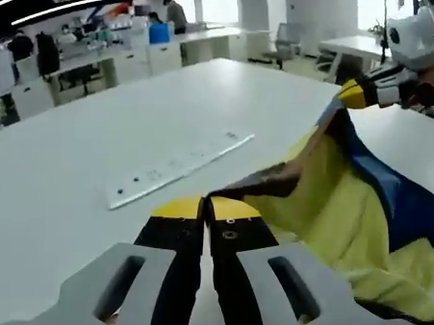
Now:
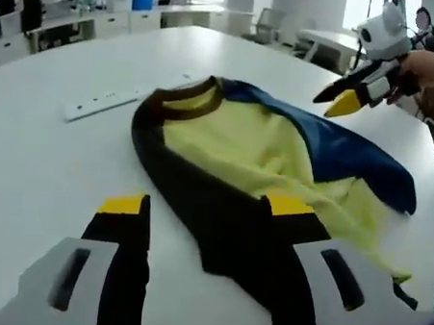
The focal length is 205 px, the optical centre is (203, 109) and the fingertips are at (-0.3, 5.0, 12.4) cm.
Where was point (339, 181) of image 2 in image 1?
[407, 248]
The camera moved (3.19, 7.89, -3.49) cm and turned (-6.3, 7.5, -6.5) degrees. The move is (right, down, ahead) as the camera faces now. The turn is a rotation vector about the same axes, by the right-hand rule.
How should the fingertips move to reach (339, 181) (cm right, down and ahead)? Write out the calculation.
Match in image 1: (407, 248)
Lens distortion: too large to triangulate
Depth by eye ≈ 19.2 cm
Right of the camera ≈ 16.1 cm
Down from the camera ≈ 8.5 cm
Offset = (right, down, depth) − fingertips = (16.1, 8.5, 19.2) − (-0.3, 5.0, 12.4) = (16.4, 3.5, 6.8) cm
Between the fingers? no
